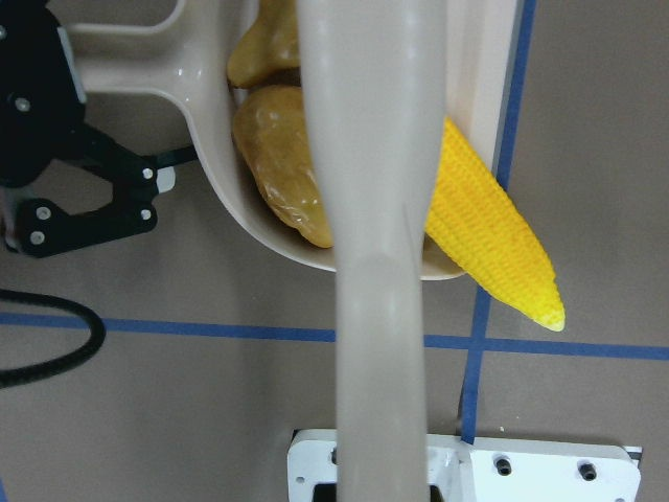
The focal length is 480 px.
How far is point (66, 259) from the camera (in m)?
0.341
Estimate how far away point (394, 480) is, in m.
0.108
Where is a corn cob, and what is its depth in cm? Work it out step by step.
Pixel: (475, 224)
Edges: (455, 261), (518, 214)
Apparent size = √((518 − 455)² + (261 − 214)²) = 79 px
Actual size ≈ 4.3 cm
Depth = focal length × actual size / apparent size = 480 × 4.3 / 79 = 26.1 cm
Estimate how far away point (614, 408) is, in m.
0.344
